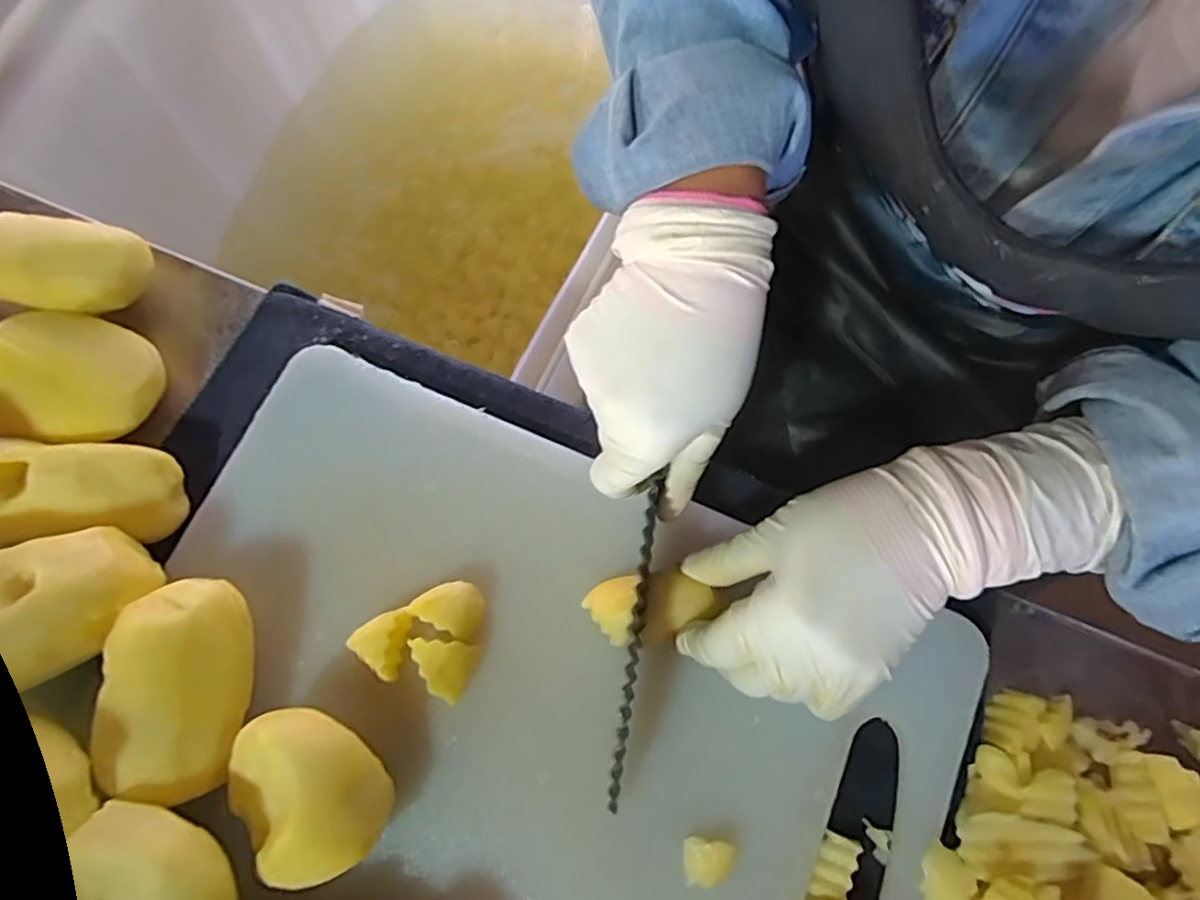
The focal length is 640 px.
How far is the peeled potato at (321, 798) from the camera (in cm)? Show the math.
Endpoints: (310, 707), (310, 888)
Physical size ≈ 7.7 cm
Apparent size = 888 − 707 = 181 px
Distance = focal length × physical size ÷ apparent size = 640 × 7.7 ÷ 181 = 27.2 cm
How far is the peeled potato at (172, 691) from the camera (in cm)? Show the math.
Endpoints: (192, 578), (157, 804)
Physical size ≈ 10.1 cm
Apparent size = √((192 − 157)² + (804 − 578)²) = 229 px
Distance = focal length × physical size ÷ apparent size = 640 × 10.1 ÷ 229 = 28.2 cm
